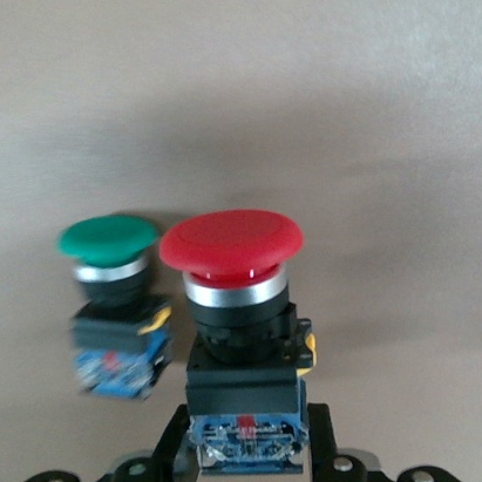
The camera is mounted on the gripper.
Give your best guess for how wide the green button at (108, 242) is. Tell me briefly. Something like 3.8 centimeters.
Tell me: the red button at (233, 248) or the green button at (108, 242), which is nearer the camera? Tell me briefly. Closer: the red button
